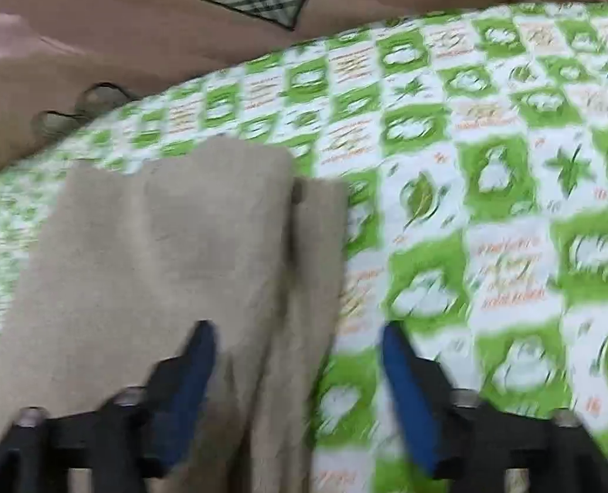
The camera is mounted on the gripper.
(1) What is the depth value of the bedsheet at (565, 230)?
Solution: 0.124 meters from the camera.
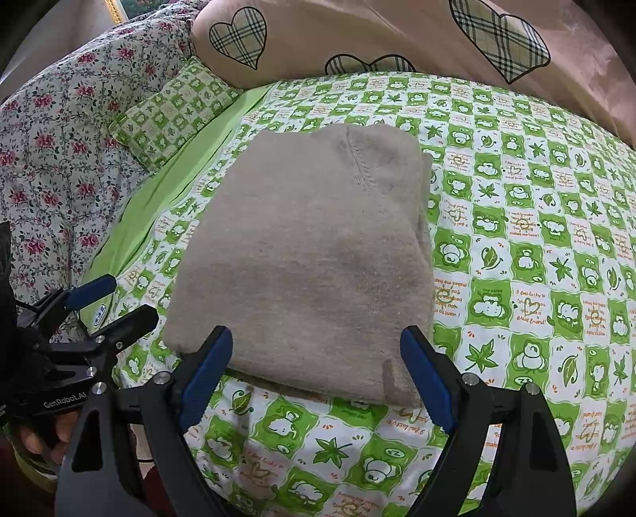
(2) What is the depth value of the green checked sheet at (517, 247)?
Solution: 0.171 meters from the camera.
